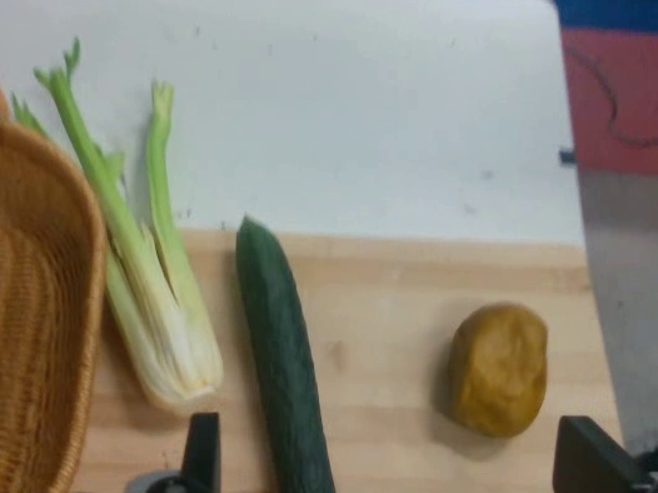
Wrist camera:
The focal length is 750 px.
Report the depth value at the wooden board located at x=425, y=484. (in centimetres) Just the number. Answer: 48.8
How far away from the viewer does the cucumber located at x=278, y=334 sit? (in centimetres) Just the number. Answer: 49.1
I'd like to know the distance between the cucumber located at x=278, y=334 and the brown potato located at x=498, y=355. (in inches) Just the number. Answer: 5.4
